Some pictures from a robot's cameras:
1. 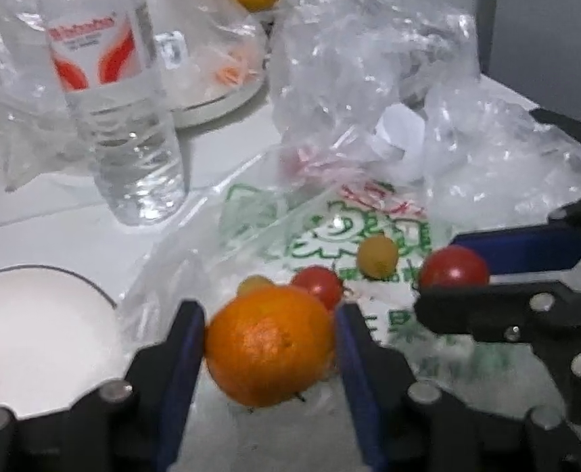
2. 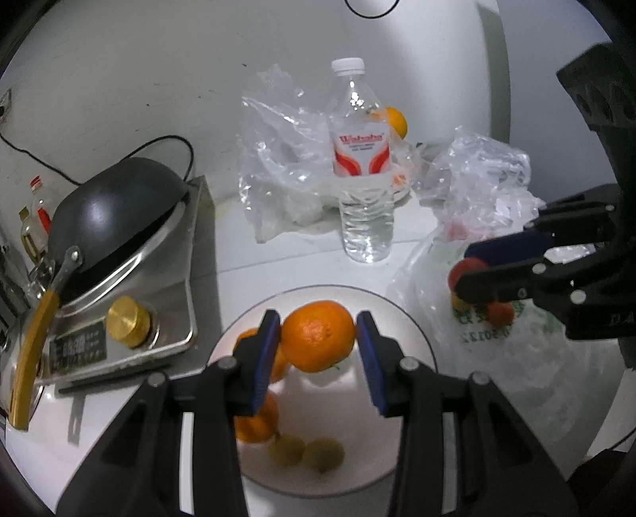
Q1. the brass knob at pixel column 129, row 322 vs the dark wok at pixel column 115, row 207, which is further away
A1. the dark wok

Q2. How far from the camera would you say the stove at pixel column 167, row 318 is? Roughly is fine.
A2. 17 cm

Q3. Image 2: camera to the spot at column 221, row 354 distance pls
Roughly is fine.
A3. 18 cm

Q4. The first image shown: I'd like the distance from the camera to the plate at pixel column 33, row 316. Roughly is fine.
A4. 21 cm

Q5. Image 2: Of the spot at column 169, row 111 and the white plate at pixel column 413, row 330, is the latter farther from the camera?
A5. nope

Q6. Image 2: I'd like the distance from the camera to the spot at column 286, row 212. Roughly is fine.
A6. 35 cm

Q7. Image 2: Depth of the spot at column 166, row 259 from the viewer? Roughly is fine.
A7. 22 cm

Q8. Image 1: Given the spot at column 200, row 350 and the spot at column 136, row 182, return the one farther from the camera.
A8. the spot at column 136, row 182

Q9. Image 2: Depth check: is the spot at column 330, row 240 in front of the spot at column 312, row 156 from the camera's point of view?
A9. nope

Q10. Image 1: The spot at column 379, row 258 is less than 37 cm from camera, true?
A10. yep

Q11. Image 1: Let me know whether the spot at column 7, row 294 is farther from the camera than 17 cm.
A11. yep

